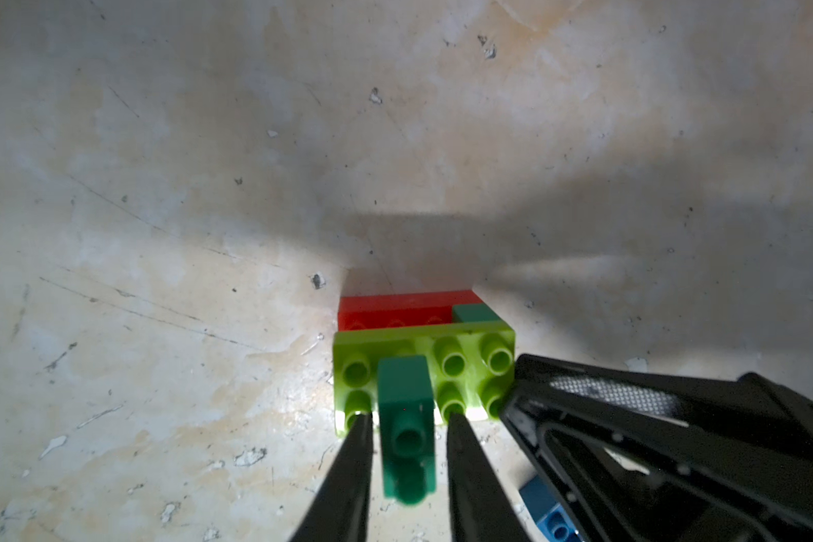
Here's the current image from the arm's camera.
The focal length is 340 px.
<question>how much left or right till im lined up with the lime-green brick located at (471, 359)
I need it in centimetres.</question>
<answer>Best guess: 1.9 centimetres to the right.</answer>
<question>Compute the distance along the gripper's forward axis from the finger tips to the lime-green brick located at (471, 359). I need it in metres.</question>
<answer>That'd be 0.026 metres.</answer>
